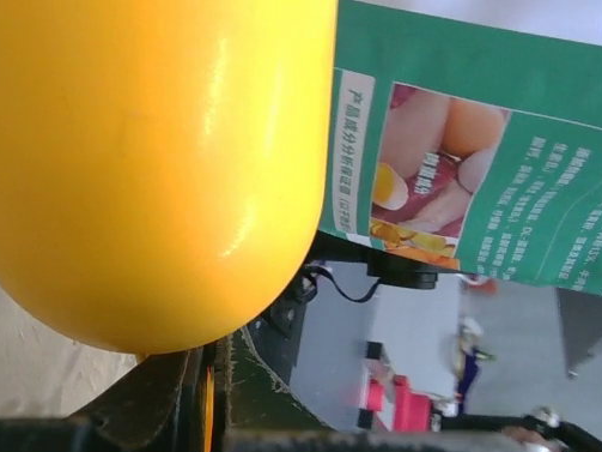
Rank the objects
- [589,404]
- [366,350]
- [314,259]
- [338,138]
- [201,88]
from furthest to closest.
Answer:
[589,404] → [366,350] → [314,259] → [338,138] → [201,88]

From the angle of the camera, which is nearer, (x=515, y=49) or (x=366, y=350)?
(x=515, y=49)

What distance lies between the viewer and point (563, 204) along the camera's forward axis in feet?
0.545

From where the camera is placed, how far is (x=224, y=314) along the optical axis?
0.083 meters

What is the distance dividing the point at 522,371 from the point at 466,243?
3059mm

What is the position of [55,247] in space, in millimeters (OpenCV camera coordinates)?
(-33, 3, 66)

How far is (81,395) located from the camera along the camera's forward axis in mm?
211

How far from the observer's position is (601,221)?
16.7 centimetres

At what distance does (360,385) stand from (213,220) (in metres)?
0.823

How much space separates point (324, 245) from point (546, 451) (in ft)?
2.148

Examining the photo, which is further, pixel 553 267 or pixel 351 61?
pixel 553 267

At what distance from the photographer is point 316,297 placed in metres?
0.560

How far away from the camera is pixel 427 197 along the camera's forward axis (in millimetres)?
180

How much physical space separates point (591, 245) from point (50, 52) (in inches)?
6.78

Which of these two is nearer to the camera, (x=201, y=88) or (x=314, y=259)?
(x=201, y=88)

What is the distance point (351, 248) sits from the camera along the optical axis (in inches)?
18.18

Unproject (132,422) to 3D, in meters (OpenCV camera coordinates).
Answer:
(-0.024, 0.028, 0.070)

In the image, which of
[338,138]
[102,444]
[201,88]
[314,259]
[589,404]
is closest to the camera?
[102,444]

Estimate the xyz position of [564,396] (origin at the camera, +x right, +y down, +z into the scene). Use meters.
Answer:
(1.370, 0.895, 2.847)

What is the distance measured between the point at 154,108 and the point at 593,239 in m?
0.159

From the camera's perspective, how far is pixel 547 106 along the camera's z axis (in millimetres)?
145

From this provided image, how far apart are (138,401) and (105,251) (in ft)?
0.095

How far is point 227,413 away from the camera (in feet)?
0.255
